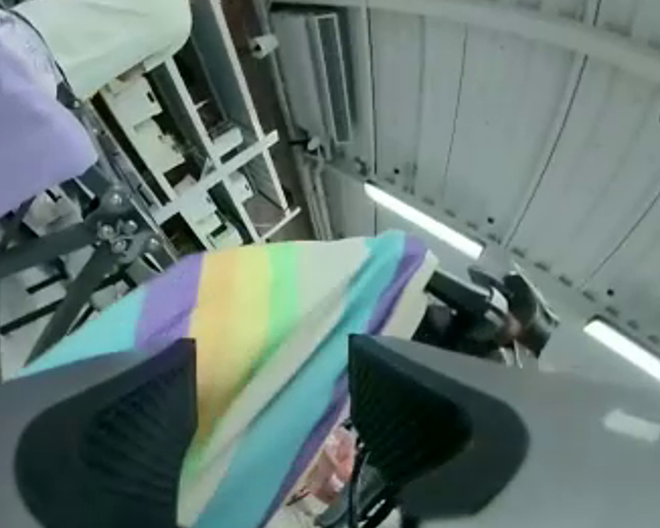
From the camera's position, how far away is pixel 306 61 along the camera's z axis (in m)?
2.21

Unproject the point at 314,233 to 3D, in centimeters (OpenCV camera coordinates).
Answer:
(-23.7, -48.0, 490.5)

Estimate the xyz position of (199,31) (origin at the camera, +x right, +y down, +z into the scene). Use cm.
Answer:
(-91.2, -165.8, 163.8)

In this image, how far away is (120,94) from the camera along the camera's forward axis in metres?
1.26

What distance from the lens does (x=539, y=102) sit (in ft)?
5.10

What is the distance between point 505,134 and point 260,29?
2.24 m

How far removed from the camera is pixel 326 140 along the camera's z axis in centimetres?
298.3

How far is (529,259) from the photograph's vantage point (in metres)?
2.57

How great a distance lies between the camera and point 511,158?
2005 mm

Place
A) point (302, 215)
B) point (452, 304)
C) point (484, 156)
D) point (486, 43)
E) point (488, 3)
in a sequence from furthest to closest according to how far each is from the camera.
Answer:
1. point (302, 215)
2. point (484, 156)
3. point (486, 43)
4. point (488, 3)
5. point (452, 304)

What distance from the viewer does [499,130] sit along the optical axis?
190.5 centimetres

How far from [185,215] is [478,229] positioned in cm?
258.4

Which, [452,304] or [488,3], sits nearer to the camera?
[452,304]

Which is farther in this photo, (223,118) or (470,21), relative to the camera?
(223,118)

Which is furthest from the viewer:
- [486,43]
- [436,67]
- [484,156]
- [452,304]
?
[484,156]

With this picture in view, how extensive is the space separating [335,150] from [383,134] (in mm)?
850

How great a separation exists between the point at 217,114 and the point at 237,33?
768mm

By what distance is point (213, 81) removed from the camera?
2103mm

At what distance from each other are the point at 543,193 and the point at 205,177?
98.68 inches

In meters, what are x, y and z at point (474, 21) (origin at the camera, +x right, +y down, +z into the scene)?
(0.845, -1.238, 1.264)

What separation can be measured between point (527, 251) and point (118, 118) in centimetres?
323.8

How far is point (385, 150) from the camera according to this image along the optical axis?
2916 millimetres

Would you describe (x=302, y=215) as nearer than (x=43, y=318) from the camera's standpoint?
No
